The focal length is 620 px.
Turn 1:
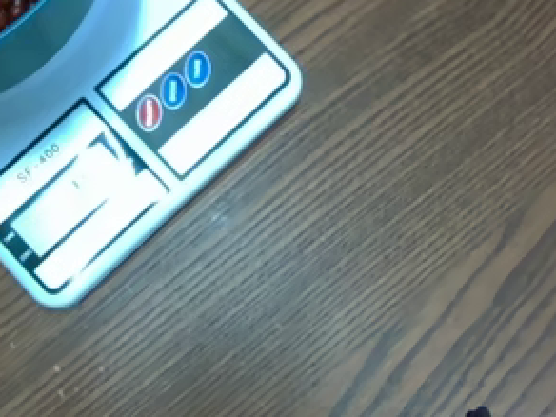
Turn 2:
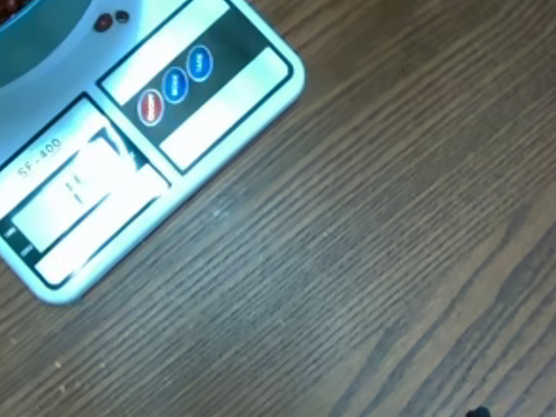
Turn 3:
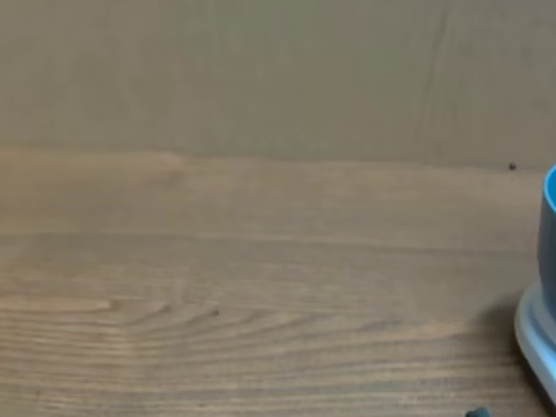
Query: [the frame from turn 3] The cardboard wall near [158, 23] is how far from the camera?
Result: 558 mm
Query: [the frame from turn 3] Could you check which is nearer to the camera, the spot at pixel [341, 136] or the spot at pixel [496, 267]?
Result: the spot at pixel [496, 267]
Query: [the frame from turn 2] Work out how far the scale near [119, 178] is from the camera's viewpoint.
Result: 256 mm
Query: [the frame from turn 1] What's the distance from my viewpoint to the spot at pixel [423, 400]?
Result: 268 mm
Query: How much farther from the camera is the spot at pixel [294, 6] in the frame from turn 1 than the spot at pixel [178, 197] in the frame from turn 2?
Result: 42 mm
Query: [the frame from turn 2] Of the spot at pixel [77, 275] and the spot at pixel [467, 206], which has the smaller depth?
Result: the spot at pixel [77, 275]
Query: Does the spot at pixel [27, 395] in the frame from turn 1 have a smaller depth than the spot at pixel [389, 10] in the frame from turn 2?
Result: yes
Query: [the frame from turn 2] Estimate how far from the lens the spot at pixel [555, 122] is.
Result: 298 mm
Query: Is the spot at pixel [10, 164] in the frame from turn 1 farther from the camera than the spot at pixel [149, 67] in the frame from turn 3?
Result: no
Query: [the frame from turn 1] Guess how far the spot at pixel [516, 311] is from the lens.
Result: 280 mm
